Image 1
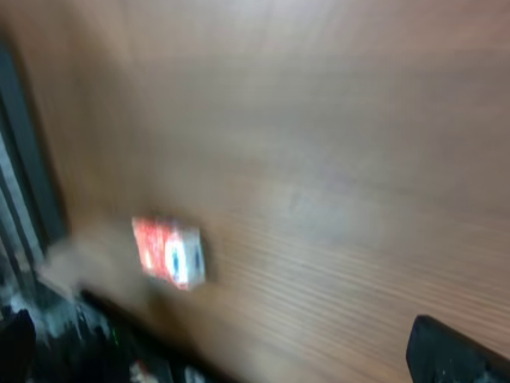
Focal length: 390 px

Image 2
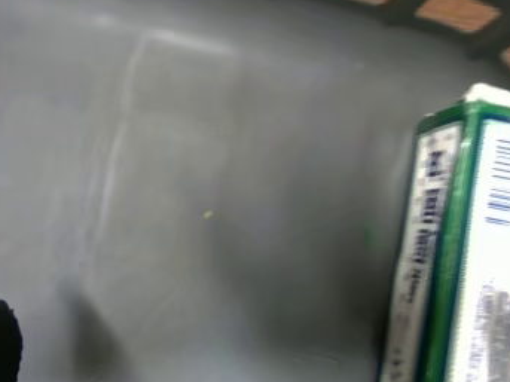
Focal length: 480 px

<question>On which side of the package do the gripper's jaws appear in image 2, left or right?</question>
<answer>left</answer>
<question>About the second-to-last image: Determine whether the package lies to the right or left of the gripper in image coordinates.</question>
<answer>left</answer>
